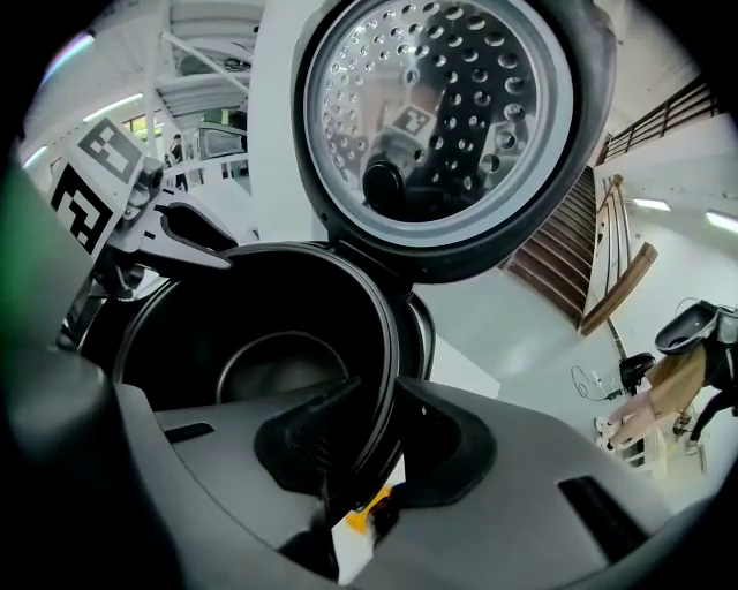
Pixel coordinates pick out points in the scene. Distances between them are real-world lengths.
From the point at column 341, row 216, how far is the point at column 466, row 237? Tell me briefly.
Best guess: 132mm.
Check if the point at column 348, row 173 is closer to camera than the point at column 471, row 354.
yes
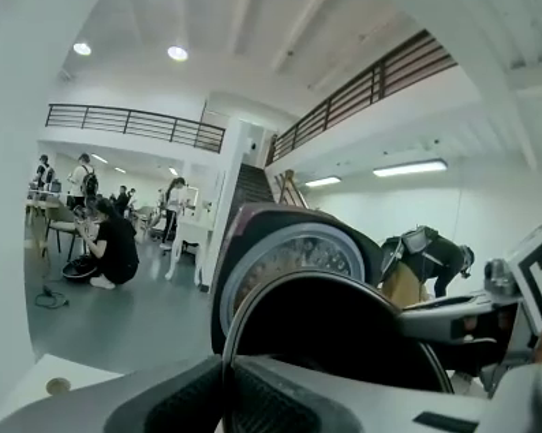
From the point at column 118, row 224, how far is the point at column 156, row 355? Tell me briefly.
Best guess: 1238mm.
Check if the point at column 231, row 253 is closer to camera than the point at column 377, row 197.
yes
